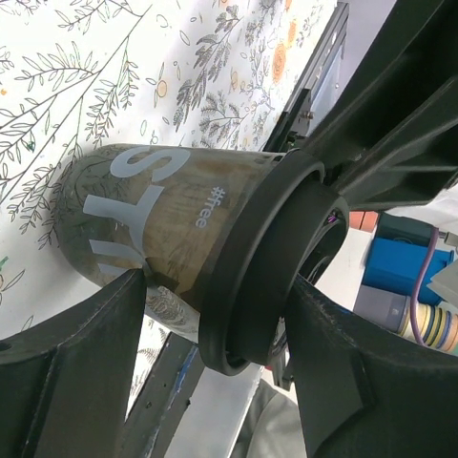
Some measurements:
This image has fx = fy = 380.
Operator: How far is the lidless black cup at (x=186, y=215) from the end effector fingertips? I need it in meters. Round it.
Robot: 0.04 meters
